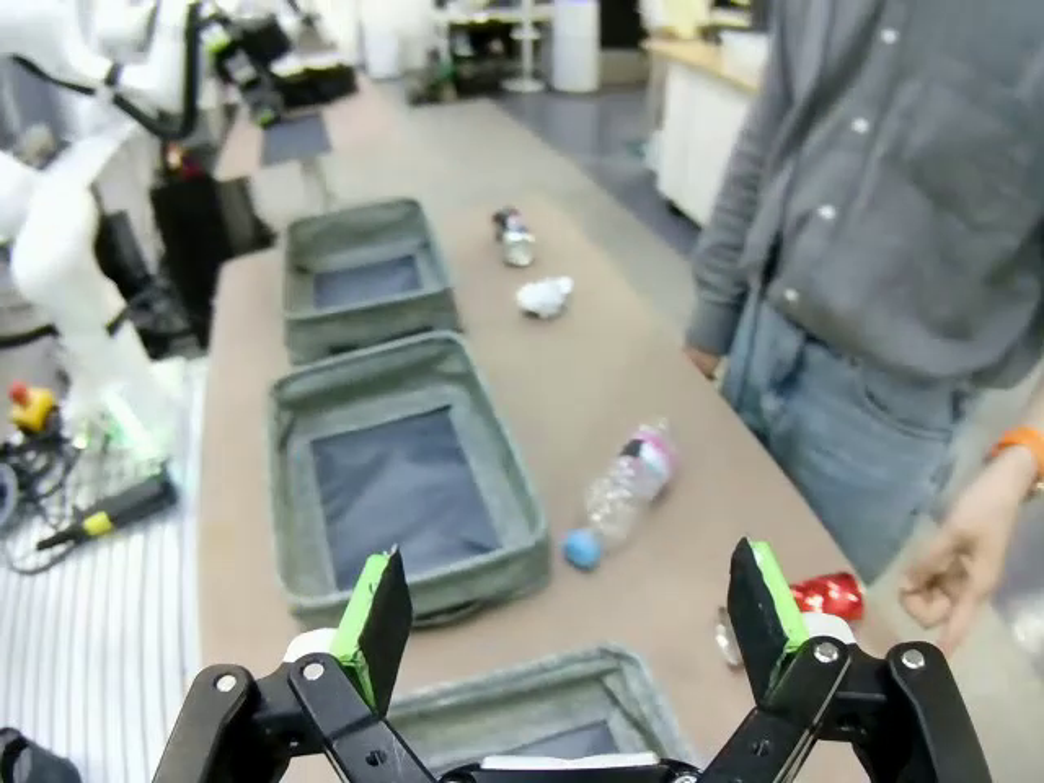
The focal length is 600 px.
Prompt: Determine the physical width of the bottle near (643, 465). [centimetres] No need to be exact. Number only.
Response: 5

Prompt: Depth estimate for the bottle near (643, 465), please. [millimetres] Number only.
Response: 536

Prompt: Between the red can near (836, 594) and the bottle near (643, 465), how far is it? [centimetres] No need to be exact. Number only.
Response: 21

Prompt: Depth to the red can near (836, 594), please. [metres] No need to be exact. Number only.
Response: 0.43

